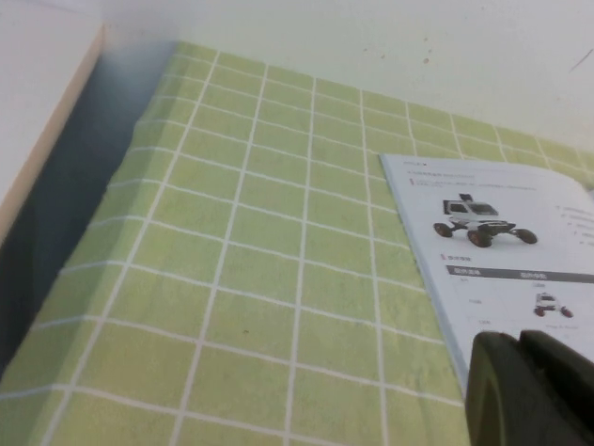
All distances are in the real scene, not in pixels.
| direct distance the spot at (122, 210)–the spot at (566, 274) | 0.311 m |
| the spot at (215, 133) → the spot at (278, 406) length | 0.239 m |
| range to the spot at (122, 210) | 0.341 m |
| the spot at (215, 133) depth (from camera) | 0.439 m |
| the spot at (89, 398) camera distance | 0.241 m |
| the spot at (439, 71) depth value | 0.574 m |
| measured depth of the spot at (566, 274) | 0.415 m |
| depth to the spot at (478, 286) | 0.380 m |
